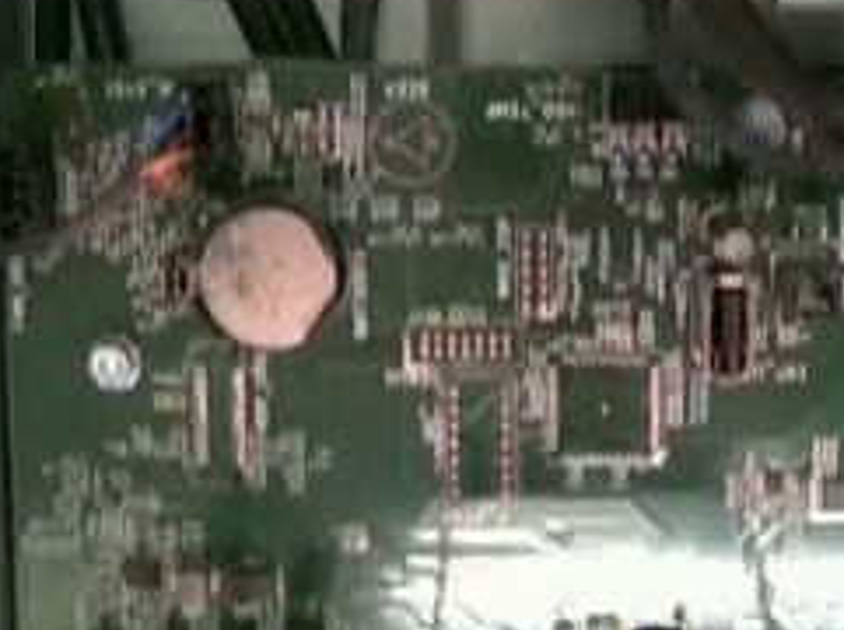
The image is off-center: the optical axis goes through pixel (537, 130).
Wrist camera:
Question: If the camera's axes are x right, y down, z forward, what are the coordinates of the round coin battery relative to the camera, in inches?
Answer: [-1.5, 0.8, 7.8]

